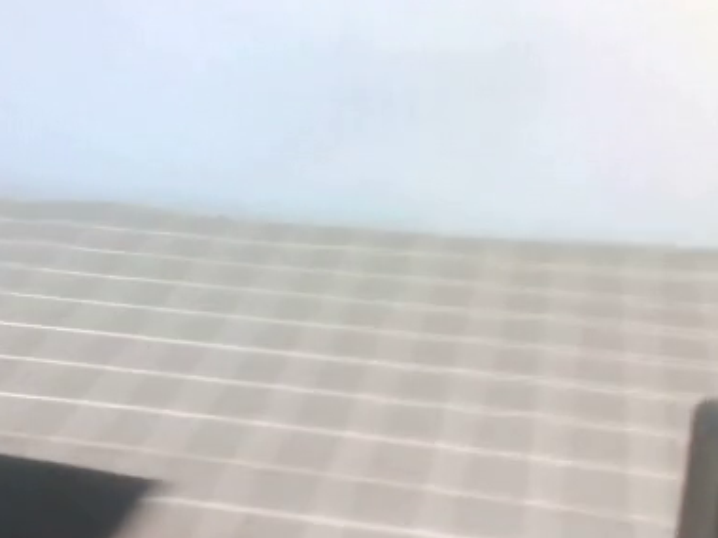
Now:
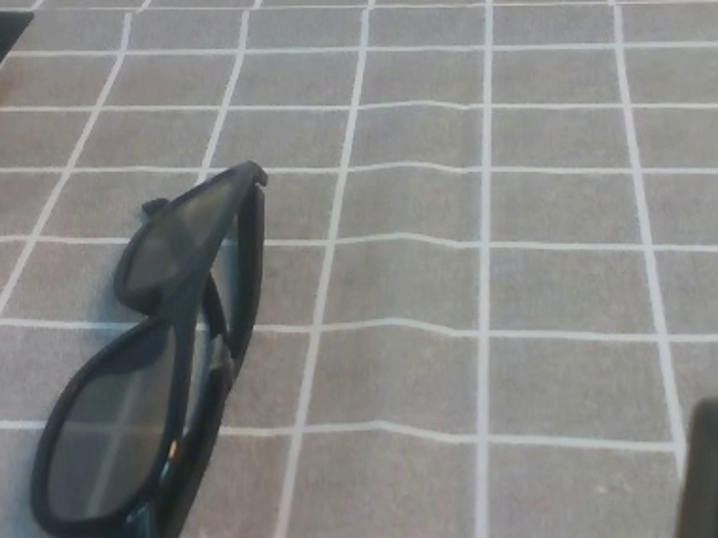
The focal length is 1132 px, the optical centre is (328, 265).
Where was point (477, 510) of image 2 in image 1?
out of view
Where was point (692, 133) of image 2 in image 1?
out of view
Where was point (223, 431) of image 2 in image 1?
out of view
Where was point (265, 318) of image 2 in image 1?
out of view
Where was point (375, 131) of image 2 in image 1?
out of view
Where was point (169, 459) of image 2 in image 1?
out of view
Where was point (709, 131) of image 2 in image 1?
out of view
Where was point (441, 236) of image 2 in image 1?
out of view
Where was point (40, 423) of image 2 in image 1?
out of view
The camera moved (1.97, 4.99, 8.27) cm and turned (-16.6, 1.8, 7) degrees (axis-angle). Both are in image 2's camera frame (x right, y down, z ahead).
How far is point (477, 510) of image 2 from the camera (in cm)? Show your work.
Match in image 1: out of view, so can't triangulate
Depth by eye ≈ 27.6 cm
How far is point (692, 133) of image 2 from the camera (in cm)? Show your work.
Match in image 1: out of view, so can't triangulate
Depth by eye ≈ 39.3 cm
